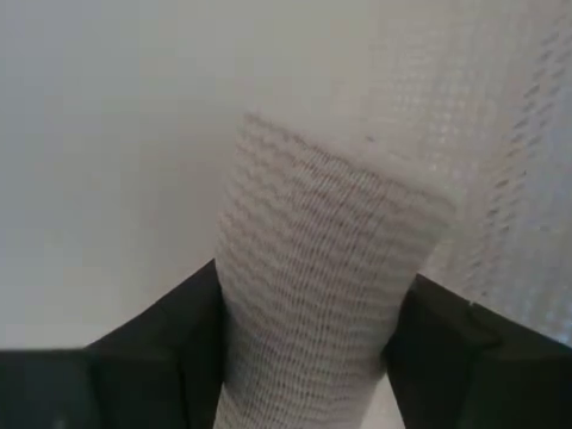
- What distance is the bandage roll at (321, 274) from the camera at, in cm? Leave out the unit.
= 7.2
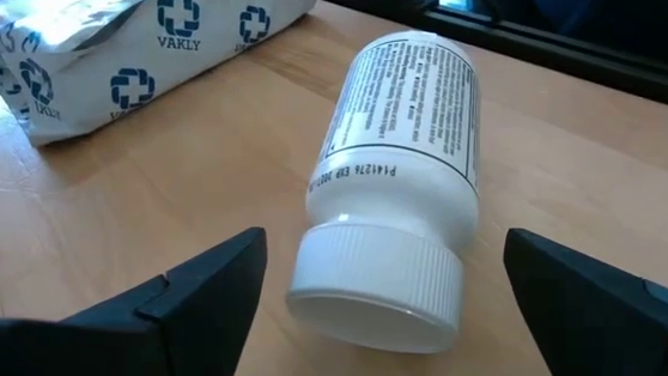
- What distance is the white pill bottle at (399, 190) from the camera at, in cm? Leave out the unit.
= 9.4
